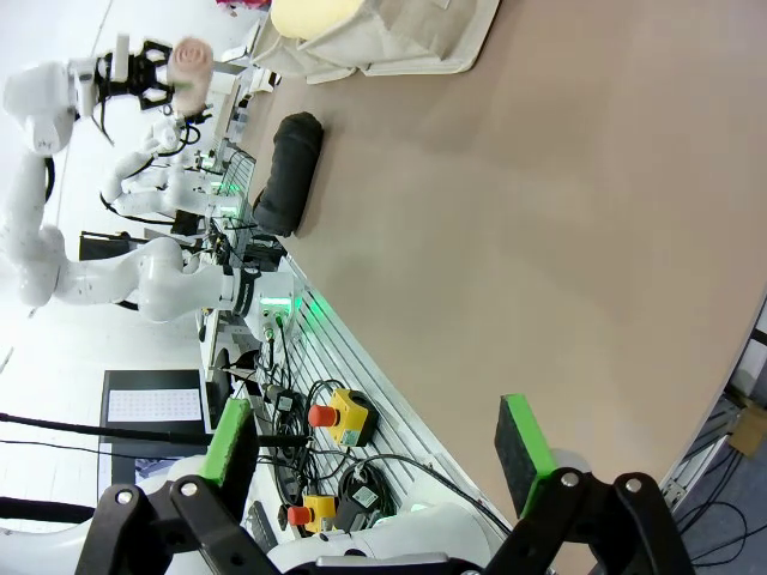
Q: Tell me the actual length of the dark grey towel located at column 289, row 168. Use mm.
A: 217mm.
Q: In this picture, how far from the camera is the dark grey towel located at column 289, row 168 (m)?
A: 0.678m.
